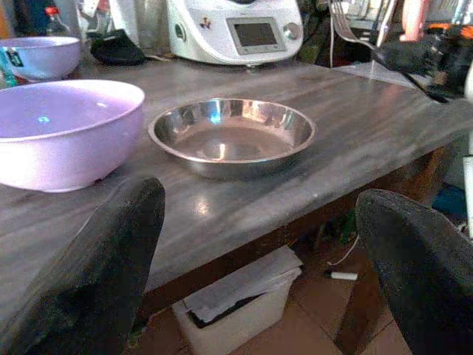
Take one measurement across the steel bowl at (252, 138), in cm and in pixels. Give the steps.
Real size ~ 14.6 cm
Endpoints: (151, 138), (314, 138)
Size in the image = 314 - 151 = 163 px
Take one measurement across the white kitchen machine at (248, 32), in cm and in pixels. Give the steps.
Real size ~ 29.3 cm
Endpoints: (169, 32), (302, 32)
Size in the image = 302 - 169 = 133 px
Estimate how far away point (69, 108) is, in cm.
28.5
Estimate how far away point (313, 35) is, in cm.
88.1
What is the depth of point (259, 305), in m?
0.788
